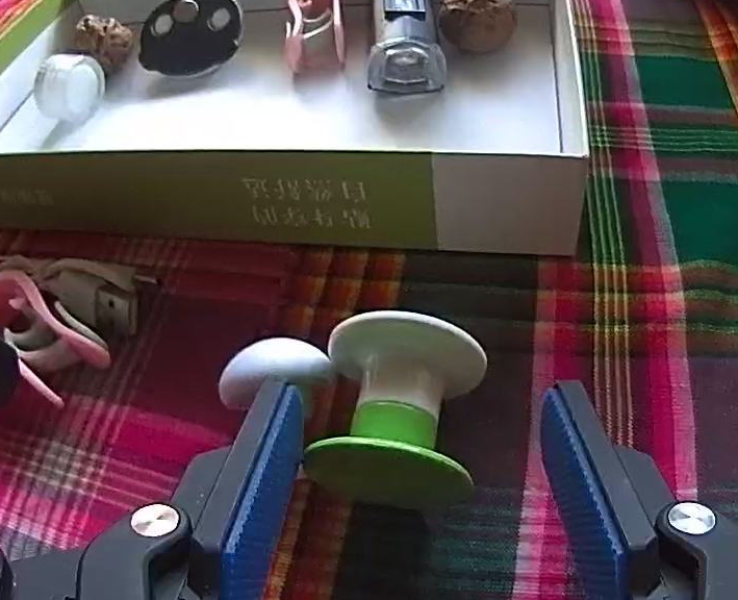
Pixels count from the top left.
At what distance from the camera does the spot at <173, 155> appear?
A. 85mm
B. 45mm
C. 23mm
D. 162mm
D. 162mm
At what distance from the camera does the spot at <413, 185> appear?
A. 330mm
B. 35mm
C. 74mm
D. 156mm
D. 156mm
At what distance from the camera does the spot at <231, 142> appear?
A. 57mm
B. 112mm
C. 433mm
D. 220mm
D. 220mm
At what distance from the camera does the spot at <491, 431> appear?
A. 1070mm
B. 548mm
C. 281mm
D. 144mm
D. 144mm
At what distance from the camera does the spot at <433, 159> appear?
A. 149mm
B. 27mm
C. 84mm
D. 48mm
A. 149mm
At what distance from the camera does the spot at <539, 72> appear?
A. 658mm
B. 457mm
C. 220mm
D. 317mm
C. 220mm
